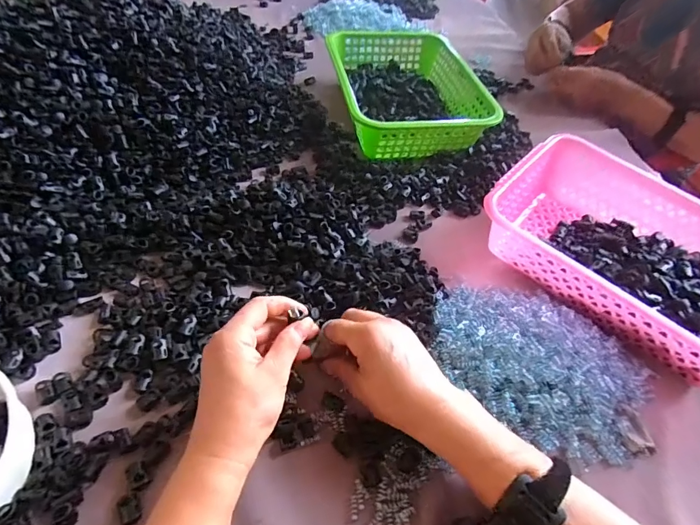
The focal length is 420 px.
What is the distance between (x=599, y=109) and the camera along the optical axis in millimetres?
778

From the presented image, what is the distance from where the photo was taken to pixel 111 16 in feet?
1.854

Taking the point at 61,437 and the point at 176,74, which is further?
the point at 176,74

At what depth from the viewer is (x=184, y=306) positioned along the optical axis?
16.37 inches

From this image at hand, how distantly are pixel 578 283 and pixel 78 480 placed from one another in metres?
0.480

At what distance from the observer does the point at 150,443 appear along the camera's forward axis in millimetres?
339

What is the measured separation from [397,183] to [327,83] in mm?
308

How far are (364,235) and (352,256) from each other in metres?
0.050

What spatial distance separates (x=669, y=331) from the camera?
38.5 cm

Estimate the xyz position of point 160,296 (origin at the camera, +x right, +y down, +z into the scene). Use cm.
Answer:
(-19.6, 3.5, 43.0)

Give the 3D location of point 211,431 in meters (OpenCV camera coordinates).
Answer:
(-0.092, 0.113, 0.279)

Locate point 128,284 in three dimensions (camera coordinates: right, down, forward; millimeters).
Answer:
(-233, 23, 441)

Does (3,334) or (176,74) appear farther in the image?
(176,74)

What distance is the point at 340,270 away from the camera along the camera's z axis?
0.455 m

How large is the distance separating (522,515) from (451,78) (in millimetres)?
657

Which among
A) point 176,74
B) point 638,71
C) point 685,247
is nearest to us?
point 685,247

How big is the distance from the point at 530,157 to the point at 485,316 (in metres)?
0.211

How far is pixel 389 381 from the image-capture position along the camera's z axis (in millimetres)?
325

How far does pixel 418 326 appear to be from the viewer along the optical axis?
16.65 inches

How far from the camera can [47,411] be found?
35.0 cm

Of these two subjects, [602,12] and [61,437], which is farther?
[602,12]

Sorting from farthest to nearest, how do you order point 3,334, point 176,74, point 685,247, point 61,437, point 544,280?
1. point 176,74
2. point 685,247
3. point 544,280
4. point 3,334
5. point 61,437

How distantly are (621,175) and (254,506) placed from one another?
0.561 metres
